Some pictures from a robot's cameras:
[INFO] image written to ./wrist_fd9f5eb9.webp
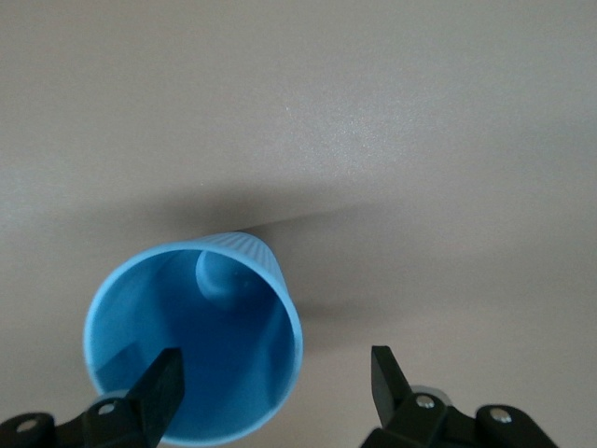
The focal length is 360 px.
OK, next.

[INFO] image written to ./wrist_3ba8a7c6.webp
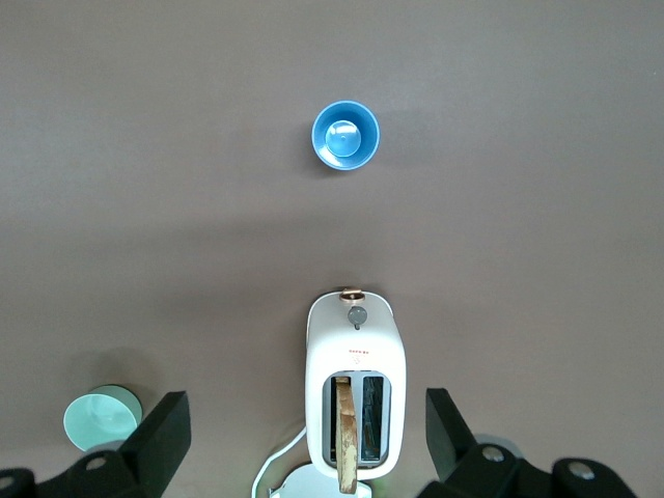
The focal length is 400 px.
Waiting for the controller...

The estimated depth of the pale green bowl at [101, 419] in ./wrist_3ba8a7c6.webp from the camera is 699 mm.
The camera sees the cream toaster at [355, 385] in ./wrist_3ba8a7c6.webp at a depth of 527 mm.
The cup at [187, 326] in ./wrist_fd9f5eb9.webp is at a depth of 212 mm.
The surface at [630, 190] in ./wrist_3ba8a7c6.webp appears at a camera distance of 608 mm.
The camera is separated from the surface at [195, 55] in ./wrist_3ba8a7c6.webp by 565 mm.
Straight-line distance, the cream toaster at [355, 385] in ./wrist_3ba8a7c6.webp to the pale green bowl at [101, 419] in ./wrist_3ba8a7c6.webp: 483 mm.
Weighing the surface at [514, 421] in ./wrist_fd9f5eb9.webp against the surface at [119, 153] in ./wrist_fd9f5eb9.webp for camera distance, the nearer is the surface at [514, 421] in ./wrist_fd9f5eb9.webp.
